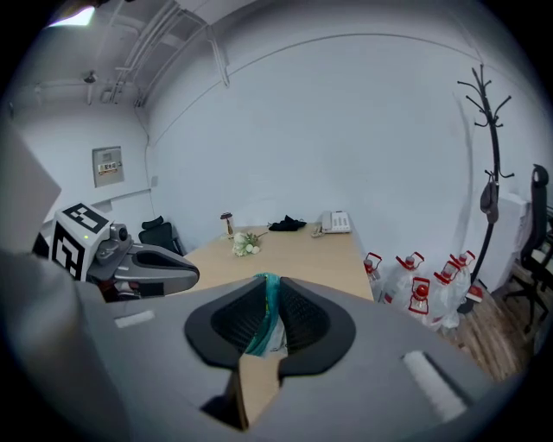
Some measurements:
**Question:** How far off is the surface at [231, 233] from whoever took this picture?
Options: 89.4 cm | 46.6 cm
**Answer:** 89.4 cm

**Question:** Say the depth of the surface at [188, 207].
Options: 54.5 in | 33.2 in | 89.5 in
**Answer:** 54.5 in

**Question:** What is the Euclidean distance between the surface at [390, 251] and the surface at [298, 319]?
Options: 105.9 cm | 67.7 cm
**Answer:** 105.9 cm

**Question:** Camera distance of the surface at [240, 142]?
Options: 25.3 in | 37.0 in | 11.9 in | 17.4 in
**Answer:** 37.0 in

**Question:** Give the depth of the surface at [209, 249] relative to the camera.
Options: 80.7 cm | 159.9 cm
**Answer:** 80.7 cm

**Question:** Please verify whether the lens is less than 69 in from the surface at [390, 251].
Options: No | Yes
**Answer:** Yes

